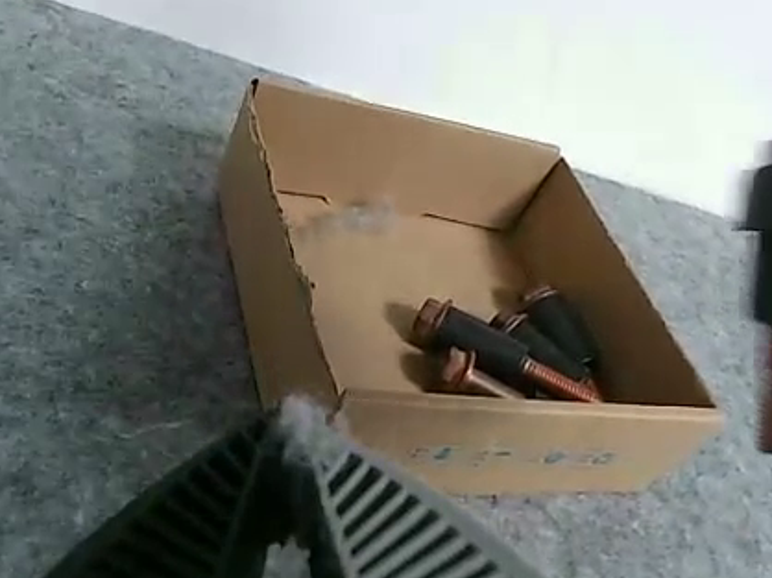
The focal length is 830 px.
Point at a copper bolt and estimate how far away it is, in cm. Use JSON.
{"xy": [460, 375], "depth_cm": 29.9}
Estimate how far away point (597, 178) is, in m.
0.495
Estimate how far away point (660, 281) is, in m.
0.434
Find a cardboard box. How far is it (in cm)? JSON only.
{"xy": [494, 218], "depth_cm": 39.1}
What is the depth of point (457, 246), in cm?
37.7
